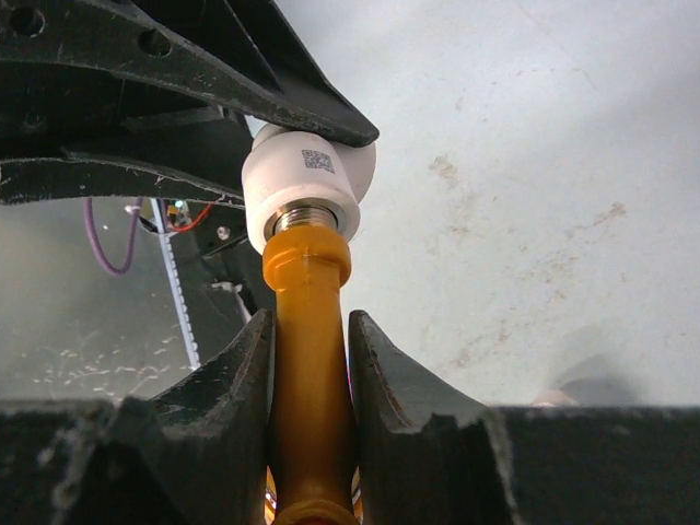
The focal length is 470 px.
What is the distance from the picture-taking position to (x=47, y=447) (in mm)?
31

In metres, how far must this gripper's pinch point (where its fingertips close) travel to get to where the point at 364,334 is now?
0.035

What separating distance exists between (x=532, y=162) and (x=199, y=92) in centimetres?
34.8

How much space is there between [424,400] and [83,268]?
574mm

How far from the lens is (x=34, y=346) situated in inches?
21.20

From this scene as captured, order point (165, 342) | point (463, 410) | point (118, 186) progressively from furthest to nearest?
point (165, 342) > point (118, 186) > point (463, 410)

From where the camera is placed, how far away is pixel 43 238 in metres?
0.580

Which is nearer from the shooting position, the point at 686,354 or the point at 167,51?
the point at 167,51

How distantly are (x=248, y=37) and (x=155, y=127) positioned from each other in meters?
0.053

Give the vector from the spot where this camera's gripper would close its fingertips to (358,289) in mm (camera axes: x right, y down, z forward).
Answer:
(19, 7, 293)

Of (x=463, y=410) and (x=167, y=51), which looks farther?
(x=167, y=51)

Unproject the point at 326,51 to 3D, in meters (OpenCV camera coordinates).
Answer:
(-0.027, -0.235, 0.523)

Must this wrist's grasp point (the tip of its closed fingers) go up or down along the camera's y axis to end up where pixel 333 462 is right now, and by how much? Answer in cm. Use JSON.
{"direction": "down", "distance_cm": 2.3}

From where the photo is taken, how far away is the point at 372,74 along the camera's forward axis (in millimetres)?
498

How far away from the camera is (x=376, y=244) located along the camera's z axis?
1.470 ft

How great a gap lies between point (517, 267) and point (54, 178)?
0.351m

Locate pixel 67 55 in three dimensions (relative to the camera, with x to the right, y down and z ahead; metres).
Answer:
(-0.080, -0.058, 0.126)

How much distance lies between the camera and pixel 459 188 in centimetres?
43.8

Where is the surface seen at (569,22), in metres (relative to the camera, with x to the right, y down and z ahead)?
(0.203, -0.223, 0.449)

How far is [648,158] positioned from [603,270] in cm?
10.1

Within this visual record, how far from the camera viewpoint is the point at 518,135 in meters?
0.435

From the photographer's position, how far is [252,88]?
15.0 centimetres

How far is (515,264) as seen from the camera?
0.407 metres

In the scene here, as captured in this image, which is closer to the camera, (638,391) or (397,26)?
(638,391)

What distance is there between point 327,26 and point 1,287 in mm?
529

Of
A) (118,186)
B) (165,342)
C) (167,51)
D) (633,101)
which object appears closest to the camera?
(167,51)

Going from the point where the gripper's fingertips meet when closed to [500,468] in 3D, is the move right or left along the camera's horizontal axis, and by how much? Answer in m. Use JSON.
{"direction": "right", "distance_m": 0.022}
